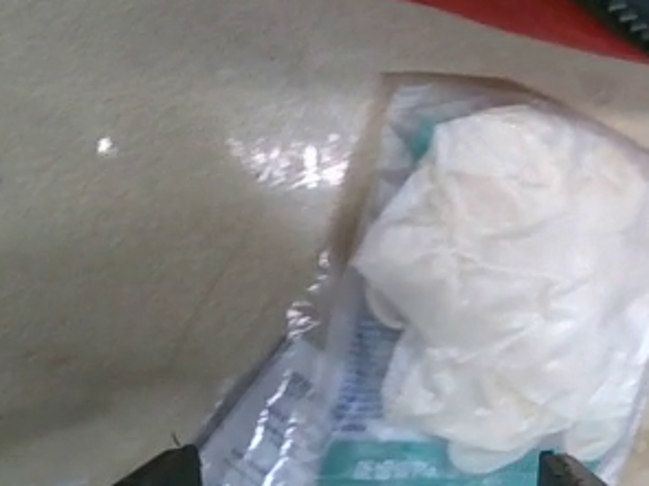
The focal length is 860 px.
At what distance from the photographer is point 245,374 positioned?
6.83 inches

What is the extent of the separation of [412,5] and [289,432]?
8.8 cm

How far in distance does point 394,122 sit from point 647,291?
0.083 metres

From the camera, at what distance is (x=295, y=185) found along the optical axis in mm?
164

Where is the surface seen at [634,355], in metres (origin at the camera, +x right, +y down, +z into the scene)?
(0.077, 0.028, 0.206)

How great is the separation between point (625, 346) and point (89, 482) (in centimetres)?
12.7

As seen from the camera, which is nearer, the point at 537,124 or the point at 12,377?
the point at 12,377

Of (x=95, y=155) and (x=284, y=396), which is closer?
(x=95, y=155)

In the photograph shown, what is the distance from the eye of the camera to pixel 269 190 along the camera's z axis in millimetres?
162

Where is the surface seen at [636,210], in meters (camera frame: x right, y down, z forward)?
(0.072, -0.008, 0.194)

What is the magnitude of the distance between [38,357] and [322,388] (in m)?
0.056

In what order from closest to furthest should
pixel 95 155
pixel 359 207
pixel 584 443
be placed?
pixel 95 155 < pixel 359 207 < pixel 584 443

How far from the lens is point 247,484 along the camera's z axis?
179 millimetres

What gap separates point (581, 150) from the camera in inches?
7.19

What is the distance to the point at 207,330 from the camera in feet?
0.548

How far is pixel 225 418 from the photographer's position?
0.574 ft

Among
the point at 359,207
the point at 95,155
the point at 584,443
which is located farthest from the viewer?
the point at 584,443

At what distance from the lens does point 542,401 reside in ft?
0.640

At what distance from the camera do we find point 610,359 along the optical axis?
204 mm

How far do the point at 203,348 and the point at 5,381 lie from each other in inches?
1.39

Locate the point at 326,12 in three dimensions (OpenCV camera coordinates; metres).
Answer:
(0.001, -0.040, 0.155)

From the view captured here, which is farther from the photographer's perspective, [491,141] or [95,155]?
[491,141]

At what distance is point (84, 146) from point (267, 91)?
32 millimetres
